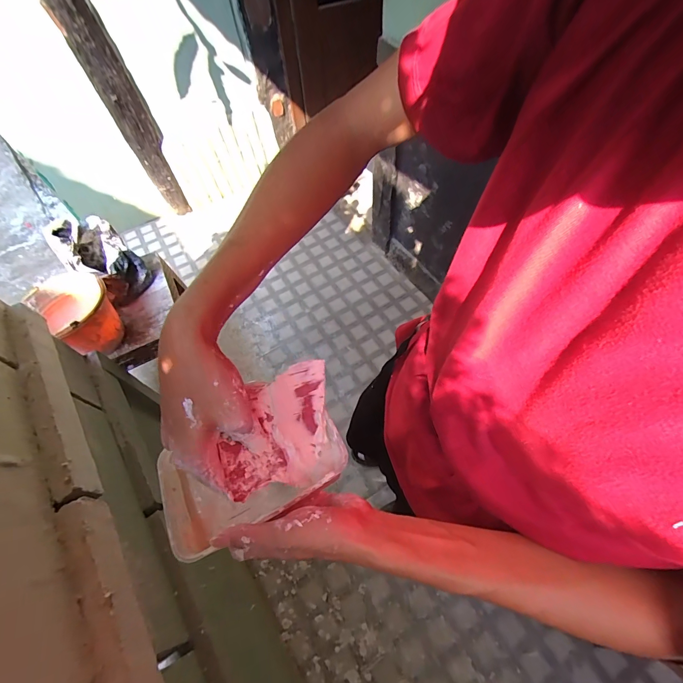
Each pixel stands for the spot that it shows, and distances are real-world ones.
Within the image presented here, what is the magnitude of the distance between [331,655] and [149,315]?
1.255 metres

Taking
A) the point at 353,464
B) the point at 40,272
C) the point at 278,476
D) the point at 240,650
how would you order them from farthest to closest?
the point at 40,272, the point at 353,464, the point at 240,650, the point at 278,476

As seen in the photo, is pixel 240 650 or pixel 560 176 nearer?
pixel 560 176

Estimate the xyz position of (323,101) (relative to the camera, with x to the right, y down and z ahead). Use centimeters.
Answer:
(-11.5, -149.1, 217.2)

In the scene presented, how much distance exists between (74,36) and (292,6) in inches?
31.66

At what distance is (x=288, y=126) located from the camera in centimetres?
212.8

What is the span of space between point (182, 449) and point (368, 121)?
0.301 m

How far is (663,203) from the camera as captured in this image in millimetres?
152

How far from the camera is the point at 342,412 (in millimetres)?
1504

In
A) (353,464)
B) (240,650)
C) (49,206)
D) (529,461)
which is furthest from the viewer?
(49,206)

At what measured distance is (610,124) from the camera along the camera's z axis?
0.557 feet

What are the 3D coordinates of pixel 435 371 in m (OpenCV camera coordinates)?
(0.102, 0.033, 0.381)

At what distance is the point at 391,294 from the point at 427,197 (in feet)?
1.702

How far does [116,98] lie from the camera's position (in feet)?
4.711

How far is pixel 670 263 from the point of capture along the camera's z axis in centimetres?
15.1

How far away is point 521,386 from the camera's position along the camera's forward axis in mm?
275

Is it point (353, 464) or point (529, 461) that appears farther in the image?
point (353, 464)

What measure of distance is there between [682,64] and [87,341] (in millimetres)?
1291

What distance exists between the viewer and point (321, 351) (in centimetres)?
164.7

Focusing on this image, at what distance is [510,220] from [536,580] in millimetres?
273

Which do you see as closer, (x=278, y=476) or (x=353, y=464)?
(x=278, y=476)

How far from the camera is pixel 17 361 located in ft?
2.352

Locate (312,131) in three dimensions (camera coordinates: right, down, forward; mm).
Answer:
(-26, -183, 305)
